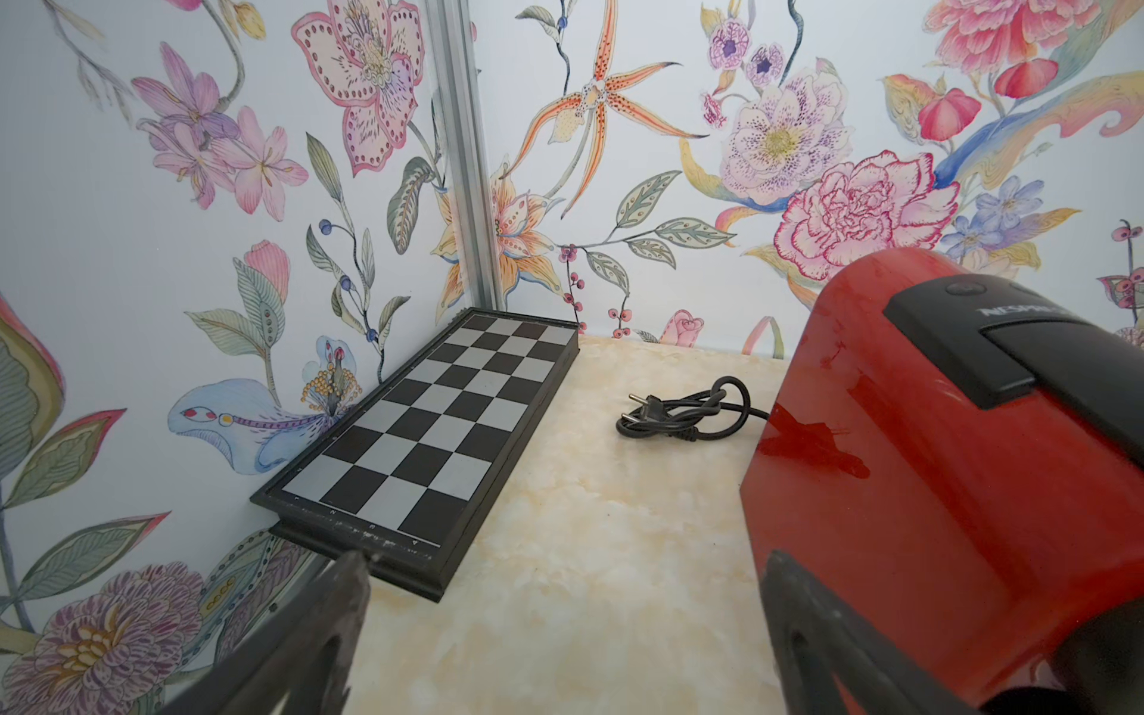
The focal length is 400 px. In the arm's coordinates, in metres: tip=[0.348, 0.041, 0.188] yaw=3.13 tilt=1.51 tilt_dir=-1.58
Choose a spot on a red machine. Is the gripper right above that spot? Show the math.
Red machine: pixel (943, 478)
Where the gripper would land: below the picture
Offset right in the picture: about 0.131 m
Offset up in the picture: about 0.042 m
Picture right, in the arm's axes = (cos(yaw), sin(yaw)) = (cos(3.13), sin(3.13)) = (-1.000, 0.012)
Picture up, in the arm's axes = (-sin(yaw), cos(yaw)) = (-0.012, -1.000)
Move = offset right * picture right + offset up * picture up = 0.131 * (-1.000, 0.012) + 0.042 * (-0.012, -1.000) = (-0.132, -0.040) m
Target = tip + move = (0.348, 0.041) + (-0.132, -0.040) = (0.216, 0.001) m
Length of the move = sqrt((-0.132)^2 + (-0.040)^2) = 0.138 m
Lined up (within 0.02 m)? 0.138 >= 0.02, so no
